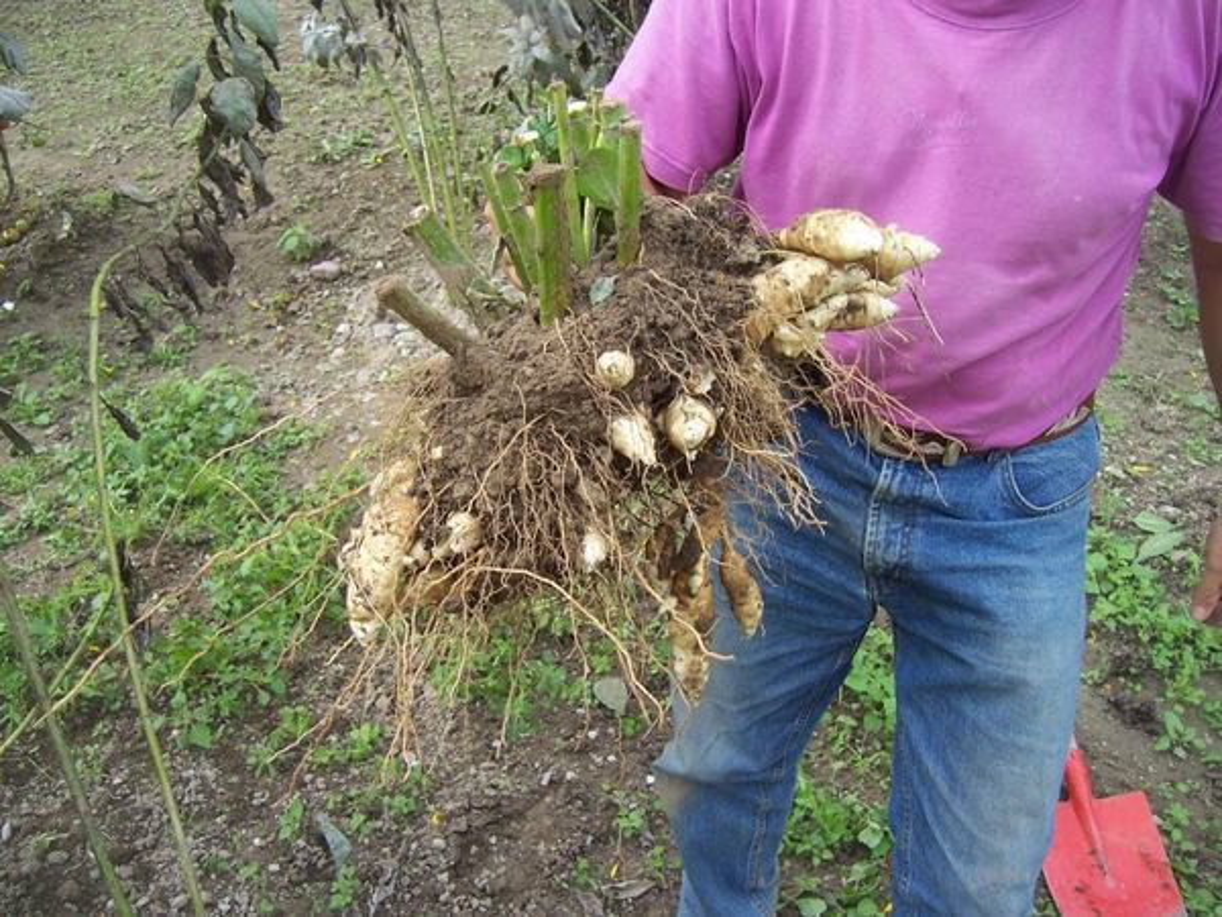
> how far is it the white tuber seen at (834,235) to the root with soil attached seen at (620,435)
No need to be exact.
204 mm
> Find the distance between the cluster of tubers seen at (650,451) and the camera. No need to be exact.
1131 mm
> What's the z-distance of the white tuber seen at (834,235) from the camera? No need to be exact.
1157 mm
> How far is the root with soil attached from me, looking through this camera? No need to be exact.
1137 mm
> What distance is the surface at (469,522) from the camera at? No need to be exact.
1138 mm
